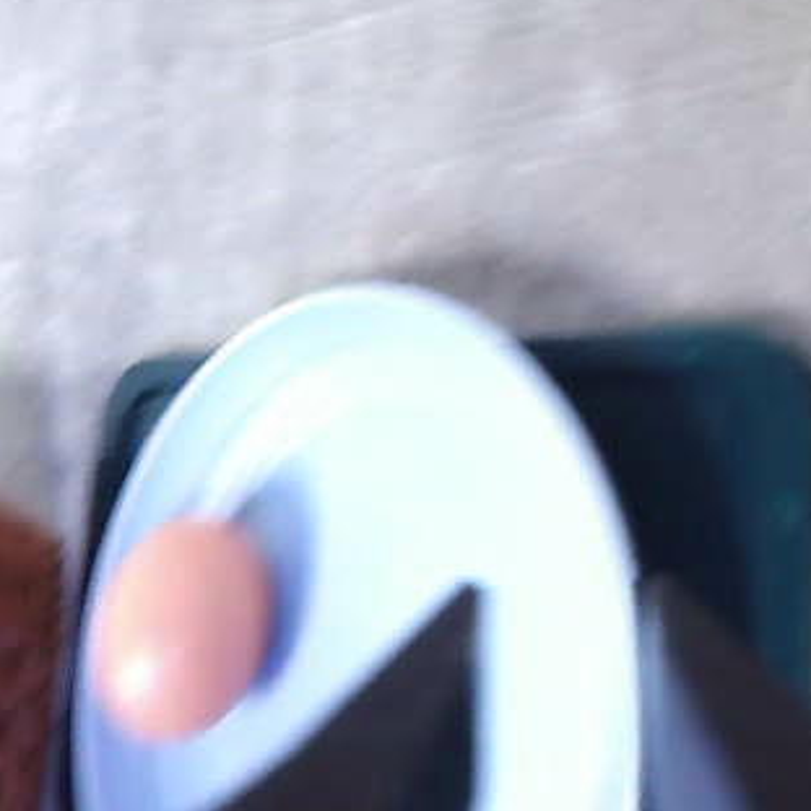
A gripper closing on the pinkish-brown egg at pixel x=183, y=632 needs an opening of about 1.8 in.
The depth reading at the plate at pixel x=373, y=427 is 12.5 in.
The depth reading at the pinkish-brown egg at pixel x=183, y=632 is 12.4 in.
